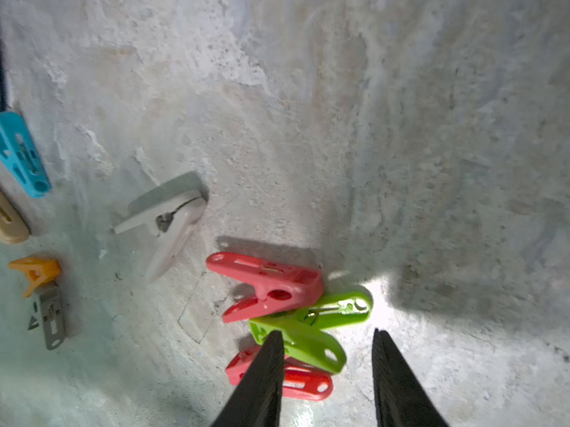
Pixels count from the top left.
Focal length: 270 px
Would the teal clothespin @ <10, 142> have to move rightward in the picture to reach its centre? yes
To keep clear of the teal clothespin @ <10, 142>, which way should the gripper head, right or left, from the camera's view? right
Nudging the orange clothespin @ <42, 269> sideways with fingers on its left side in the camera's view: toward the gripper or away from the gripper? toward the gripper
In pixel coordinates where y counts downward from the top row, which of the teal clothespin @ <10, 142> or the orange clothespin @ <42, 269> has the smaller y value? the teal clothespin
